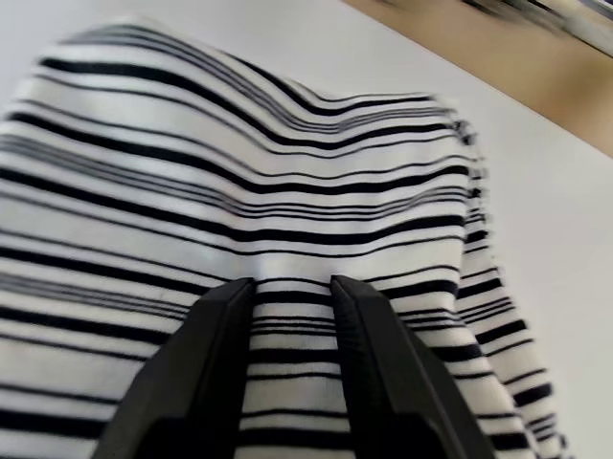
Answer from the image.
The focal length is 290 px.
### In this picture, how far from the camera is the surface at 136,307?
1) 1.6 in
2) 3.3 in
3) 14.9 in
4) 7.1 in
2

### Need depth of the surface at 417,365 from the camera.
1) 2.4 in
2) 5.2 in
1

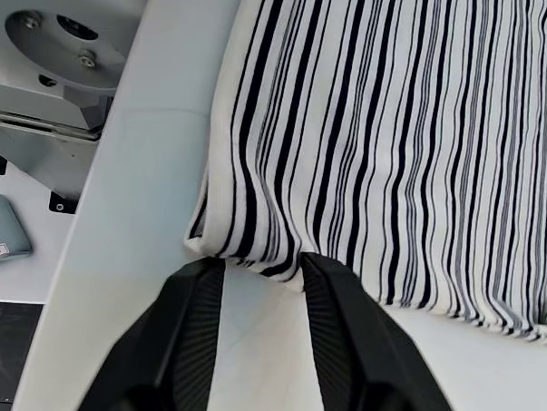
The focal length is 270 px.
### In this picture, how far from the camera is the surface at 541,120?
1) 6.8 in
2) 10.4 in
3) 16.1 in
1

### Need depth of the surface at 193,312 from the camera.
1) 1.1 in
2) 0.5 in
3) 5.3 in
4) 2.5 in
4

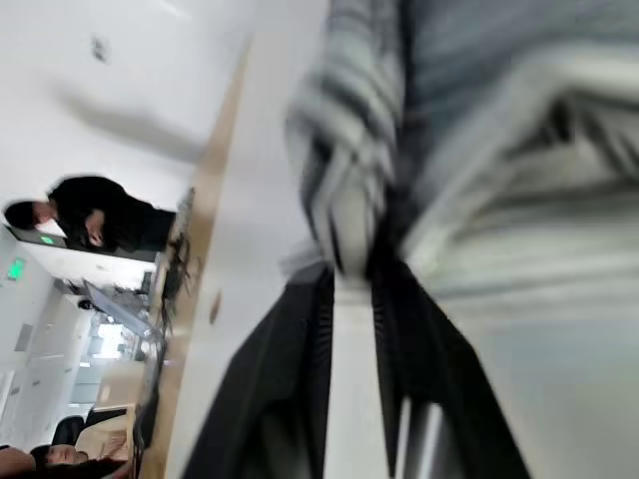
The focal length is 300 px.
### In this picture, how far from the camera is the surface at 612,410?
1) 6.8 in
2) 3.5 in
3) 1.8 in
2

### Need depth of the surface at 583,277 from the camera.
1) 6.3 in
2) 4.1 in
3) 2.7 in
2

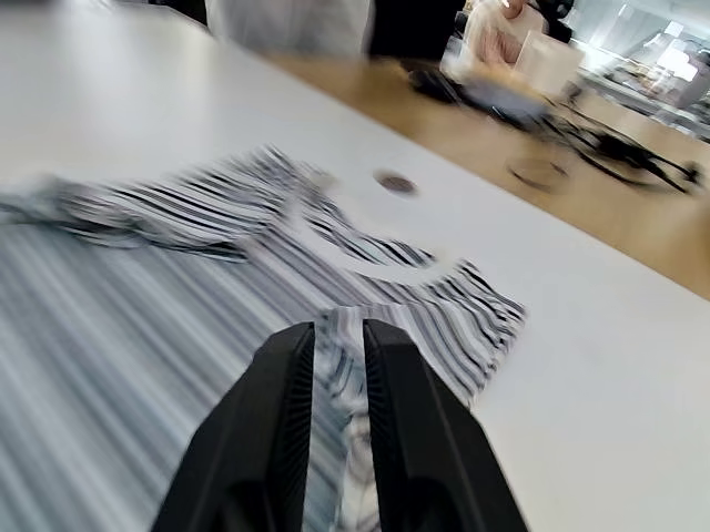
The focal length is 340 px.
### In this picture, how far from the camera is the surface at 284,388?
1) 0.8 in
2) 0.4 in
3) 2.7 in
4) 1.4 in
3

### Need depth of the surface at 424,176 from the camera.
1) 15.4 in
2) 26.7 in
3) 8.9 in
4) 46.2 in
1

